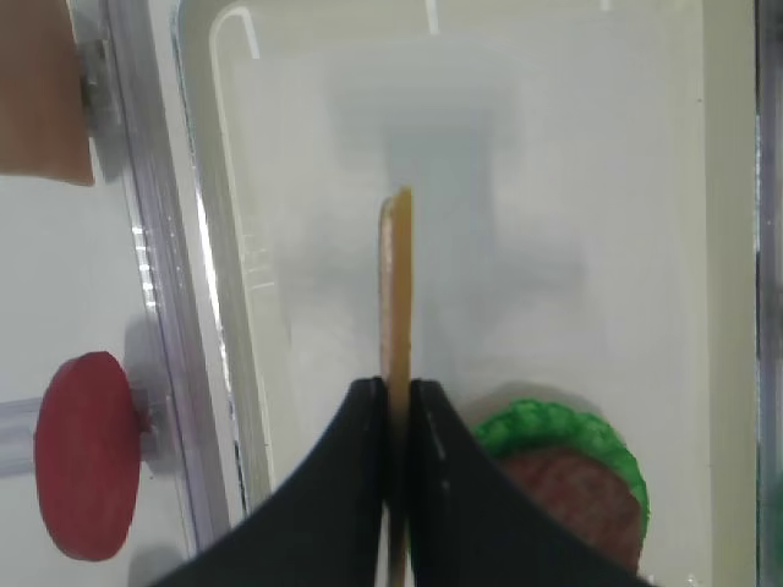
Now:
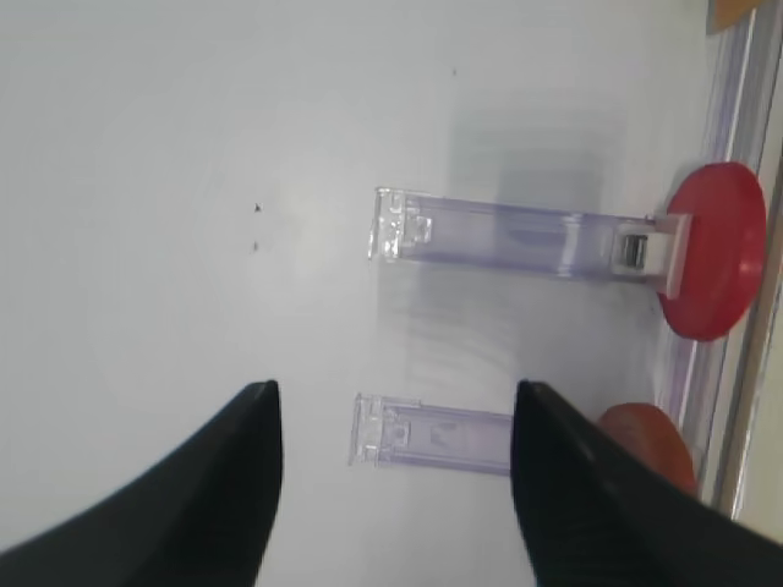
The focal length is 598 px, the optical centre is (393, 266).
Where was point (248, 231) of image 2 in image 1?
out of view
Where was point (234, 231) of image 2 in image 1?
out of view
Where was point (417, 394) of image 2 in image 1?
out of view
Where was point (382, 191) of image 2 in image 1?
out of view
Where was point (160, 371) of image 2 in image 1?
out of view
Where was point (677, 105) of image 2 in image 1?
[96, 265]
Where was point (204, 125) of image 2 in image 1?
out of view
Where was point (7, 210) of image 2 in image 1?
out of view
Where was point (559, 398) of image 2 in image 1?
on the gripper
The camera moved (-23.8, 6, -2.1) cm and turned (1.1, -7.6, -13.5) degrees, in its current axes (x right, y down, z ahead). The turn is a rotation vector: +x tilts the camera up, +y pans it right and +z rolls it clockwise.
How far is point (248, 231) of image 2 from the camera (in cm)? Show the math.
Same point in image 1: out of view, so can't triangulate
Estimated depth ≈ 32.2 cm
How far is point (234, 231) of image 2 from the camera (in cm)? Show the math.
Same point in image 1: out of view, so can't triangulate
Estimated depth ≈ 32.2 cm
